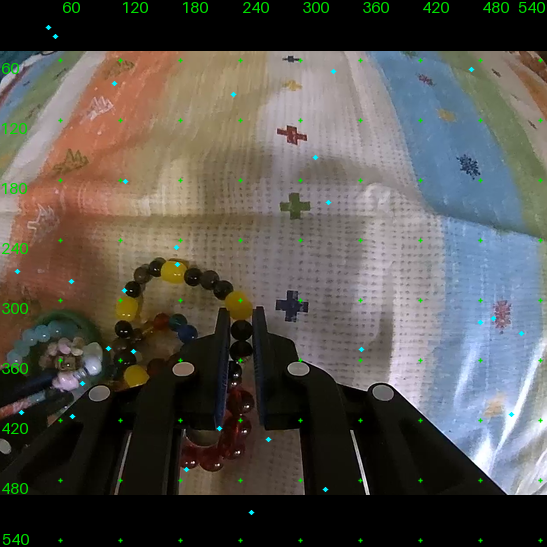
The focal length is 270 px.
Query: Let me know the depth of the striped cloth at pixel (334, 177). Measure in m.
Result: 0.147 metres
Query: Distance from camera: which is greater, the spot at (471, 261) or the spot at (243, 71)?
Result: the spot at (243, 71)
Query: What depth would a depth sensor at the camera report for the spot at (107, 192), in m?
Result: 0.156 metres
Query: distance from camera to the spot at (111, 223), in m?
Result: 0.150 metres
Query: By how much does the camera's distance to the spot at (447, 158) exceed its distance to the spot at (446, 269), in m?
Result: 0.028 metres
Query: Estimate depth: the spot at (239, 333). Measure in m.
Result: 0.116 metres
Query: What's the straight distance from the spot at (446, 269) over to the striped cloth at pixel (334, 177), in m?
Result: 0.084 metres
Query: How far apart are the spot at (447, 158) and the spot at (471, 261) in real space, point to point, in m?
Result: 0.083 metres
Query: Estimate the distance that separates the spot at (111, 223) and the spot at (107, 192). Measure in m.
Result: 0.026 metres
